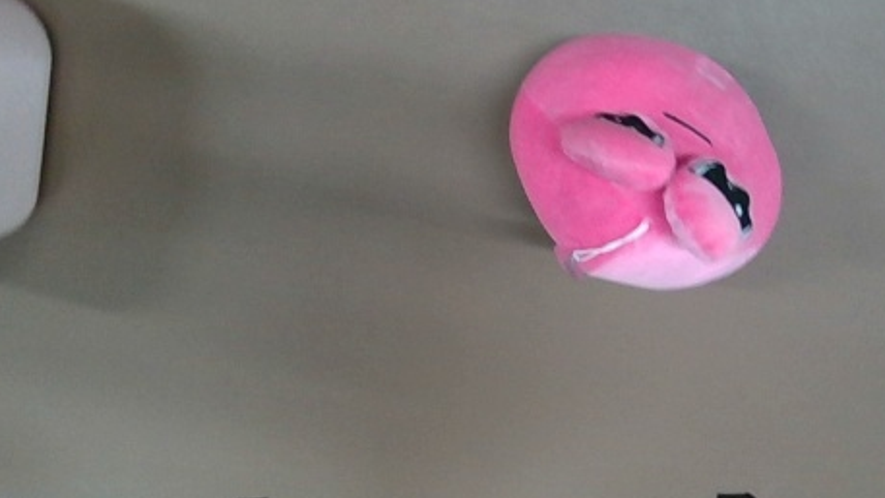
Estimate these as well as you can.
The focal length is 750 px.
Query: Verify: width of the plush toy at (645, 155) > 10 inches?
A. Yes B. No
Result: B.
